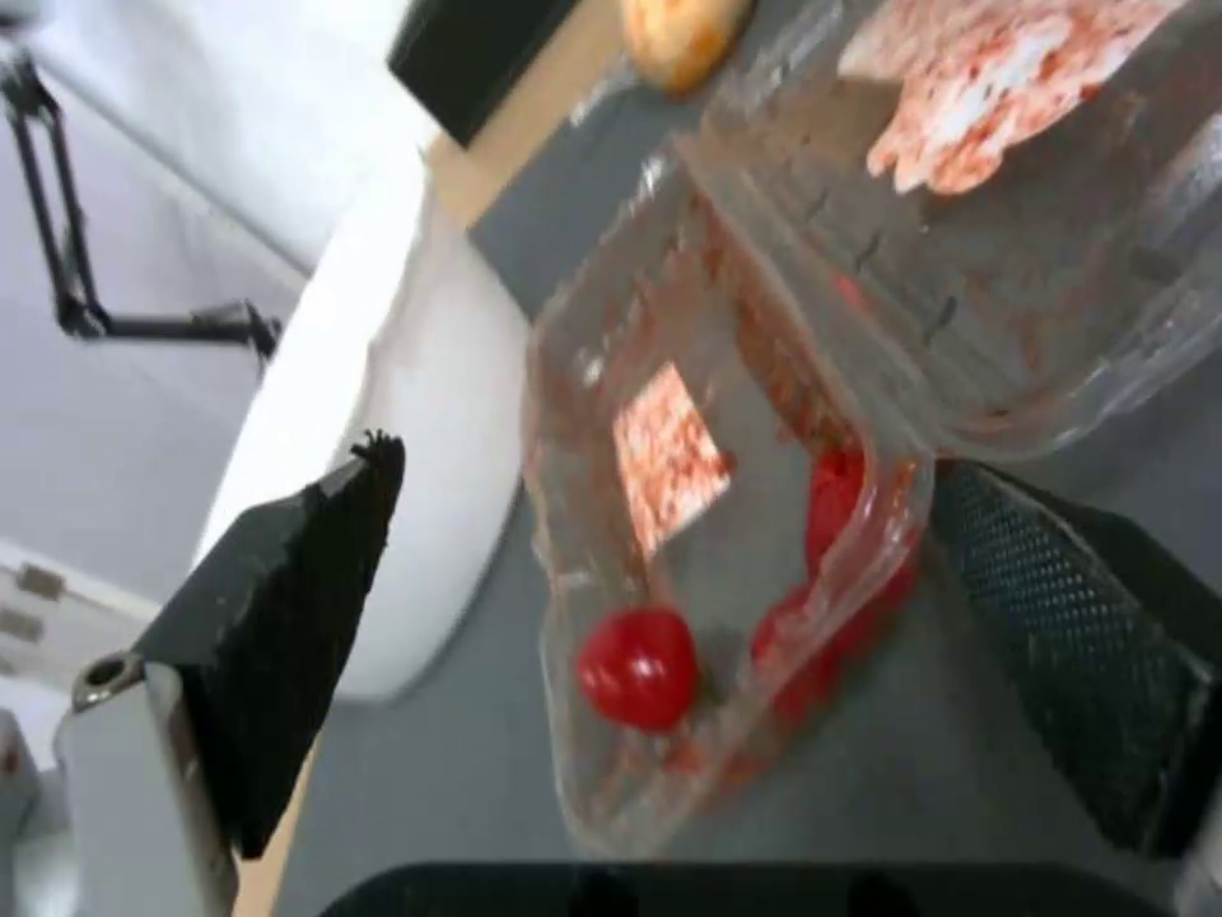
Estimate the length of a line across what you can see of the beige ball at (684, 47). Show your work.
Actual span ~ 5.5 cm
Opposite edges: (626, 47), (731, 47)
Span in pixels = 731 - 626 = 105 px
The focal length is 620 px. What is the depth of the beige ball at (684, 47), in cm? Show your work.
Distance = focal length * actual span / span in pixels = 620 * 5.5 / 105 = 32.5 cm
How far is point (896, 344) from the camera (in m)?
0.168
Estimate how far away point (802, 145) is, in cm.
23.4
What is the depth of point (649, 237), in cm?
27.0
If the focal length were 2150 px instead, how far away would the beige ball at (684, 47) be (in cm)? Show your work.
Distance = focal length * actual span / span in pixels = 2150 * 5.5 / 105 = 112.6 cm
